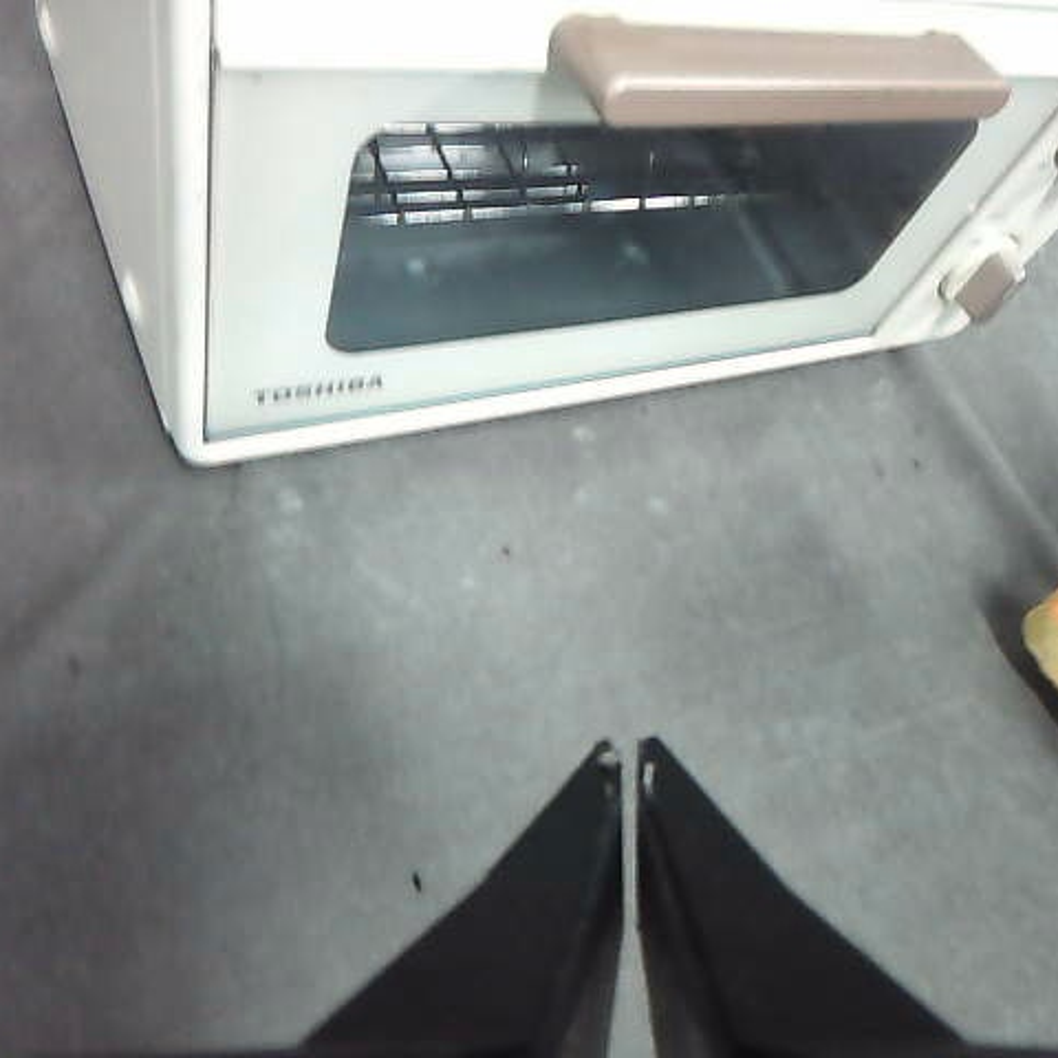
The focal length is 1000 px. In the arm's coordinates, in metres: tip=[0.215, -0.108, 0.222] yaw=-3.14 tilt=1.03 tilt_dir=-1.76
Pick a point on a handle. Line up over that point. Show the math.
Handle: at (646, 76)
Where the gripper would land: (415, 1026)
Gap right in the picture ≈ 0.002 m
Gap up in the picture ≈ 0.159 m
Picture right, in the arm's axes = (cos(yaw), sin(yaw)) = (cos(-3.14), sin(-3.14)) = (-1.000, -0.002)
Picture up, in the arm's axes = (-sin(yaw), cos(yaw)) = (0.002, -1.000)
Move = gap right * picture right + gap up * picture up = 0.002 * (-1.000, -0.002) + 0.159 * (0.002, -1.000) = (-0.002, -0.159) m
Goal = tip + move = (0.215, -0.108) + (-0.002, -0.159) = (0.213, -0.267) m
Length of the move = sqrt((-0.002)^2 + (-0.159)^2) = 0.159 m
Lined up already (within 0.02 m)? 0.159 >= 0.02, so no
